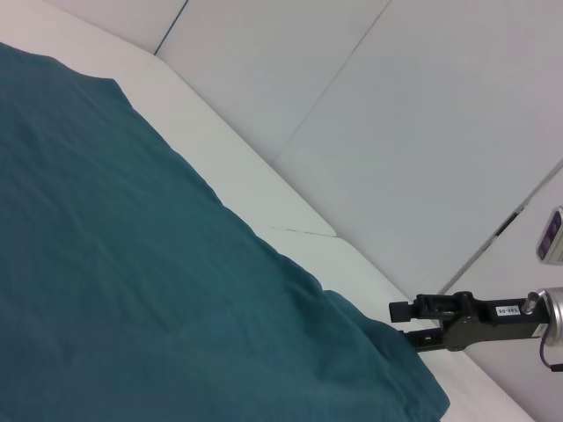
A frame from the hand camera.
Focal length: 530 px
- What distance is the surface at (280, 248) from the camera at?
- approx. 65.6 cm
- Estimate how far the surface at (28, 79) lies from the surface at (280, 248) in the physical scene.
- approx. 33.6 cm
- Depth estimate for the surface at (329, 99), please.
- approx. 92.7 cm
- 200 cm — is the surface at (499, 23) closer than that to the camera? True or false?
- true
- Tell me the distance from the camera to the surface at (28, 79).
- approx. 57.5 cm
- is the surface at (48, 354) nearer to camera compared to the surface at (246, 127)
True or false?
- true
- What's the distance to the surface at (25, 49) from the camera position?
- approx. 65.8 cm
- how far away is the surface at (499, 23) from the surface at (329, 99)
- approx. 28.2 cm
